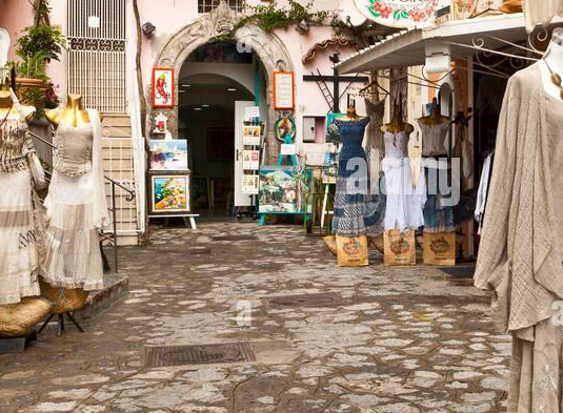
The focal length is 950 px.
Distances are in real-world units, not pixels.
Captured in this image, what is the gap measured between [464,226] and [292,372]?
19.8ft

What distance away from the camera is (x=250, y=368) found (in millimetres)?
6609

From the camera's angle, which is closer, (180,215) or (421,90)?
(421,90)

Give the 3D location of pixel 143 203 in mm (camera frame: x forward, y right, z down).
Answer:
(15649, -2178, -45)

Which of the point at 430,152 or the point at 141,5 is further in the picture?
the point at 141,5

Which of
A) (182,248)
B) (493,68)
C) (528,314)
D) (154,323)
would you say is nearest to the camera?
(528,314)

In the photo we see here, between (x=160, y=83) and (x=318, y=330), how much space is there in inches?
430

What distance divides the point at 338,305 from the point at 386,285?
54.2 inches

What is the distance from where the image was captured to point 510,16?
29.9 ft

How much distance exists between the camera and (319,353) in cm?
702

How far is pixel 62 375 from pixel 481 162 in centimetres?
701

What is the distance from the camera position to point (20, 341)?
739 centimetres

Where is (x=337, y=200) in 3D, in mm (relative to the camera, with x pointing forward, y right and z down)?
(12294, 733, -81)

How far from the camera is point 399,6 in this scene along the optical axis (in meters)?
10.0

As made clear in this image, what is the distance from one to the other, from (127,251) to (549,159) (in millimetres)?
11205

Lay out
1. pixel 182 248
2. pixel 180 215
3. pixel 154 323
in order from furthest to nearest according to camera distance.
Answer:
pixel 180 215 > pixel 182 248 > pixel 154 323

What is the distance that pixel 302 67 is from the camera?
18.5 m

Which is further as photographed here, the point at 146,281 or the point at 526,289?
the point at 146,281

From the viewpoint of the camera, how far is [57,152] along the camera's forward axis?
27.3 ft

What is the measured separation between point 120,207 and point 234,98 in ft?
24.6

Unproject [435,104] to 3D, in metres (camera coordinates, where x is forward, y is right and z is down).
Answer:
(11.78, 1.93, -1.28)

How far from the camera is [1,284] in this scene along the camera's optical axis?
7.29 m

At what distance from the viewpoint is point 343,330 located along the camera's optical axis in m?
7.89
